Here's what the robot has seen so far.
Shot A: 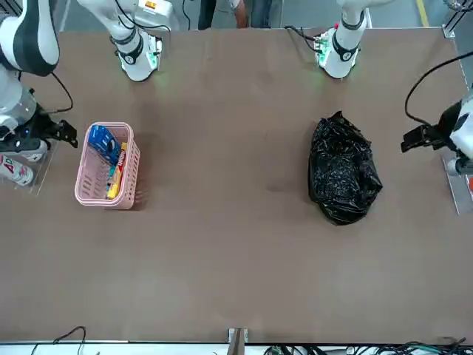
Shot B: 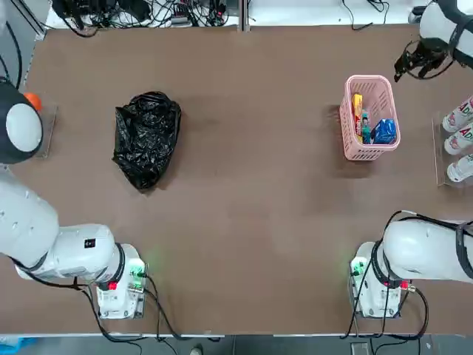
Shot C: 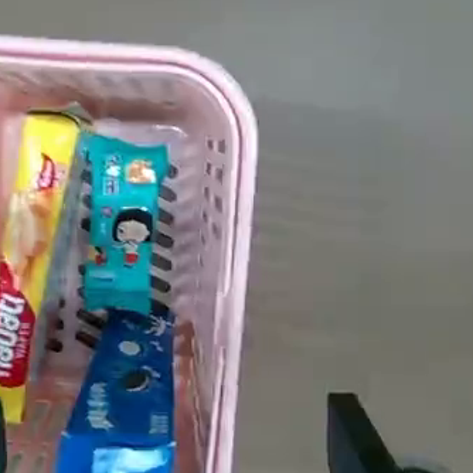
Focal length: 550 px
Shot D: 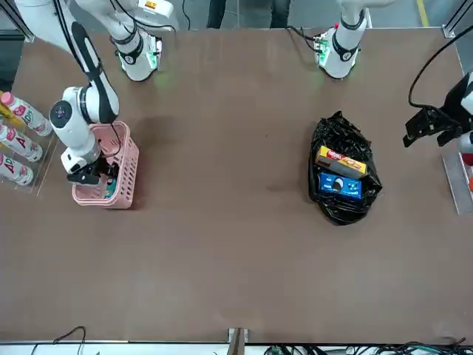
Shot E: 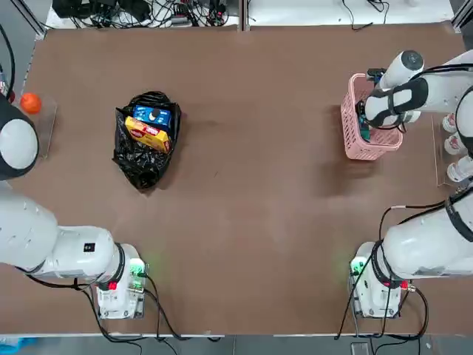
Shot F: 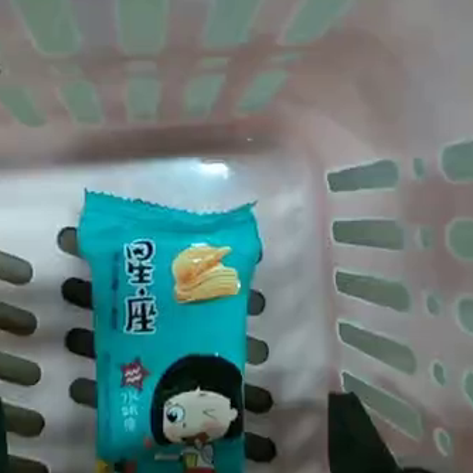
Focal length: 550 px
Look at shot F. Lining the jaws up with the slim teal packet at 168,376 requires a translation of 1 millimetre left and 4 millimetres up.
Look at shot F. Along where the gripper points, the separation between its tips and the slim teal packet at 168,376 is 7 millimetres.
